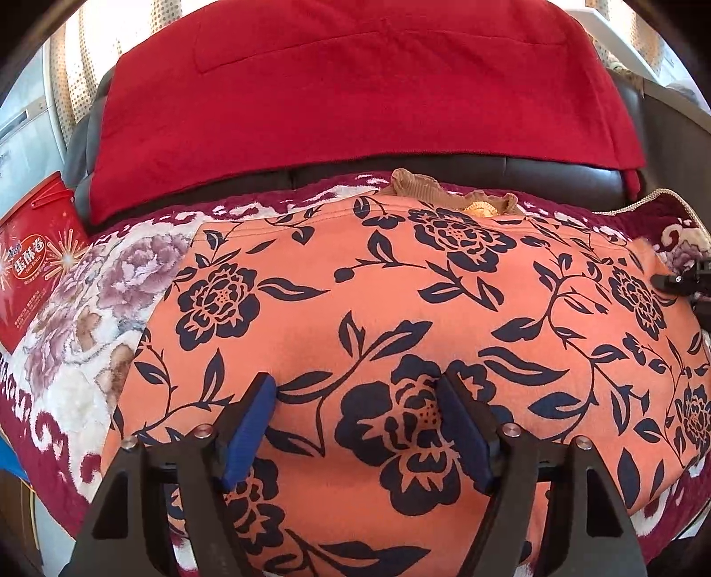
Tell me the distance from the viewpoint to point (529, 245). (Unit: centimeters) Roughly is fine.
17cm
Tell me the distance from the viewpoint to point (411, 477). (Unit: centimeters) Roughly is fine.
8cm
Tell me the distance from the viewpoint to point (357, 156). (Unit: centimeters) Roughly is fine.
35cm
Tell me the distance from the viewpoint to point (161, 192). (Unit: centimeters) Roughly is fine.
37cm
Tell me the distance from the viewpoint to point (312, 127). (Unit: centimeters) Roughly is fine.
33cm
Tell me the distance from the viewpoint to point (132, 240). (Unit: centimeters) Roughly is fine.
28cm
